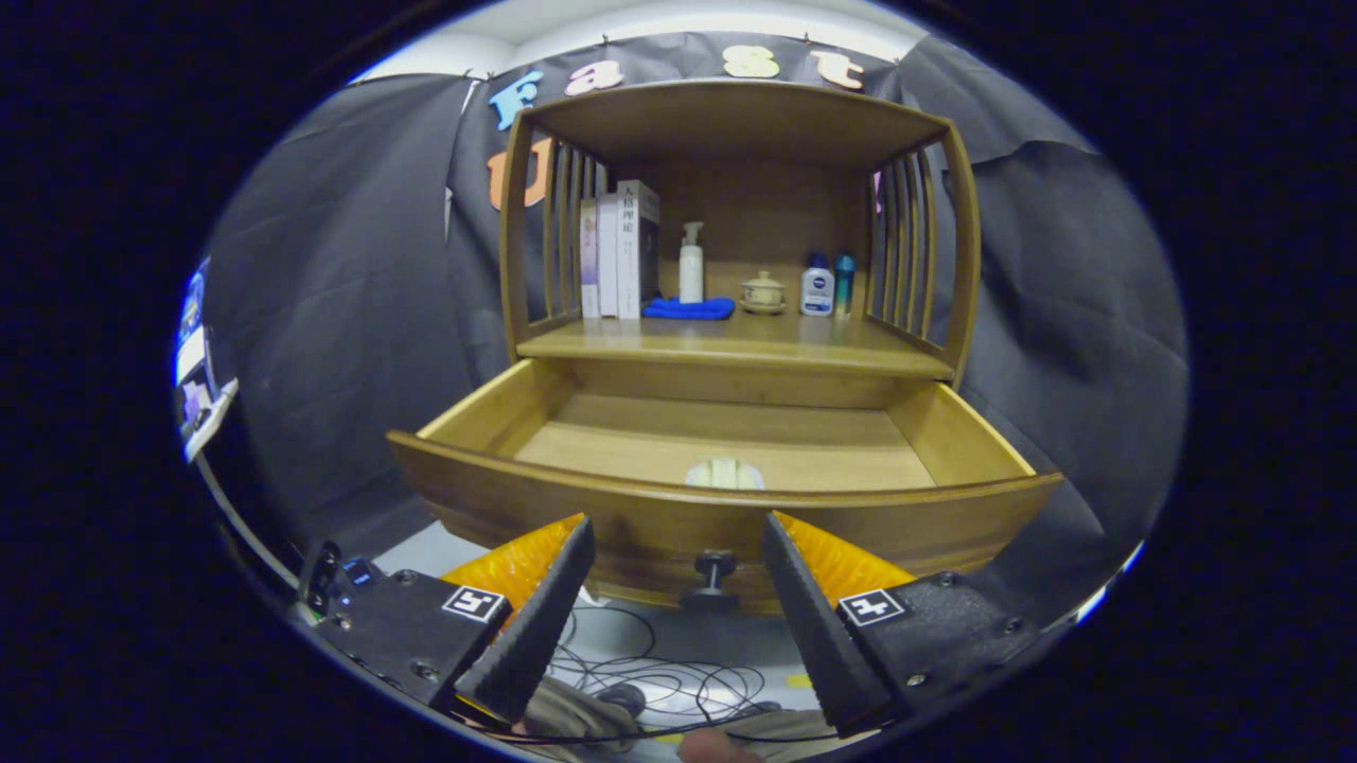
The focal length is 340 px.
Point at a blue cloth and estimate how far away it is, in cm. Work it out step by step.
Position in the image: (666, 308)
Edges: (645, 308), (734, 308)
Size in pixels = 734 − 645 = 89 px
Physical size ≈ 14.8 cm
Depth = focal length × physical size ÷ size in pixels = 340 × 14.8 ÷ 89 = 56.5 cm
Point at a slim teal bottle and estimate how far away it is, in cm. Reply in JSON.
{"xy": [845, 266], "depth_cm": 56.1}
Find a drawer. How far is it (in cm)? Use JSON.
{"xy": [581, 436], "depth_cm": 39.1}
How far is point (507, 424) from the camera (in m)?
0.33
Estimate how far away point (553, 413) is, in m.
0.43
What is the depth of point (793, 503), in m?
0.14
